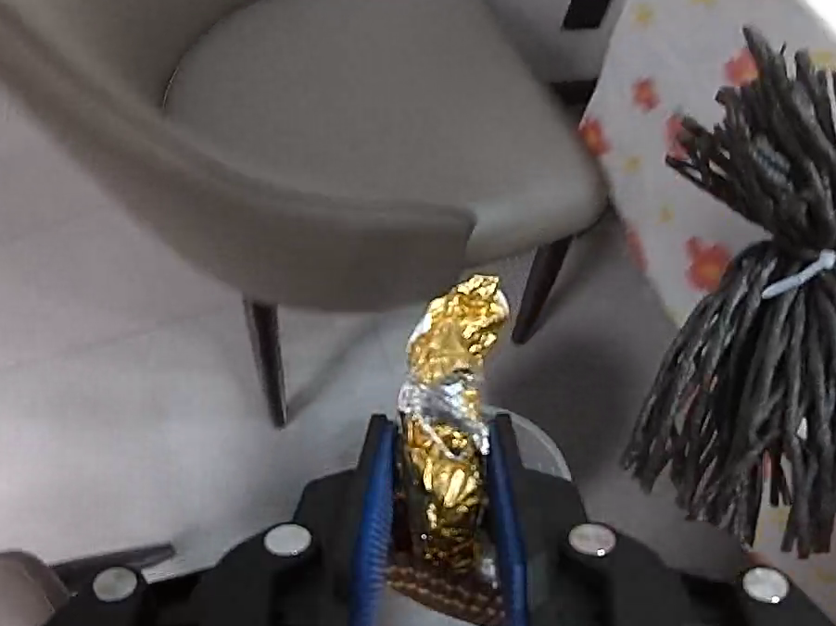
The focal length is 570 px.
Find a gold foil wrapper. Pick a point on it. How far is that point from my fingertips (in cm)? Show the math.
Where the fingertips would meet: pixel (440, 440), depth ~ 13.1 cm
Gold foil wrapper: pixel (445, 434), depth ~ 10.4 cm
Forward = object depth - fingertip depth = 10.4 - 13.1 = -2.7 cm
Right of the fingertips ~ 0.1 cm
Down from the fingertips ~ -0.8 cm
Distance = sqrt(forward**2 + right**2 + down**2) = sqrt((-2.7)**2 + 0.1**2 + (-0.8)**2) = 2.8 cm
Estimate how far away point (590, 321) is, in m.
1.000
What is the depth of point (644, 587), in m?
0.064
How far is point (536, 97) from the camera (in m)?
0.594
